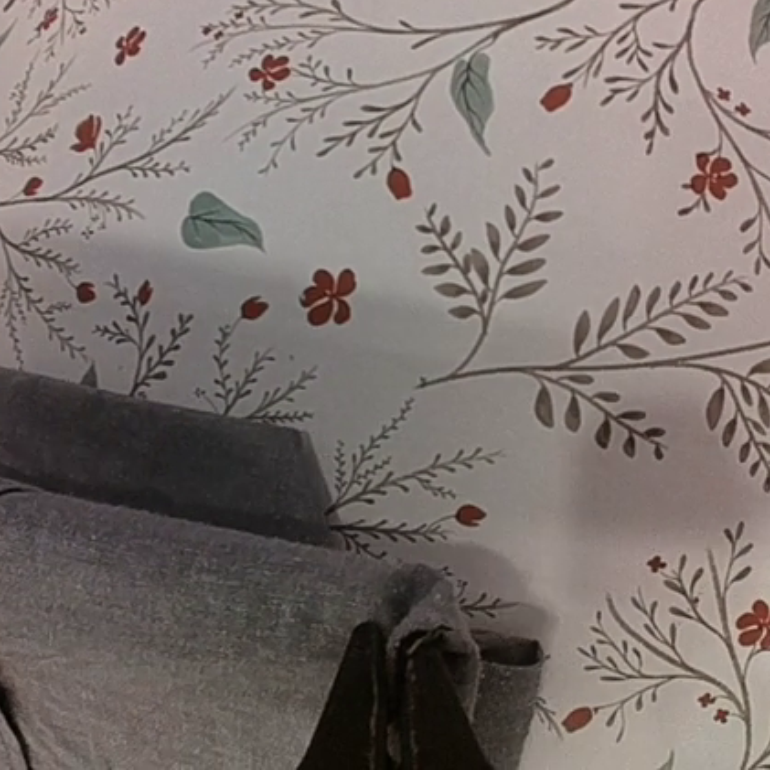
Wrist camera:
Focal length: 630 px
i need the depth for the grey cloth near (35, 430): 0.185 m
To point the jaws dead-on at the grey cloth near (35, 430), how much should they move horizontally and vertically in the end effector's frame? left by 0.118 m, then down by 0.023 m
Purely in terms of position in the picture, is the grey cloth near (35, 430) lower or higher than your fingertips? higher
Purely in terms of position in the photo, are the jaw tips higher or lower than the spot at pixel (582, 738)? higher
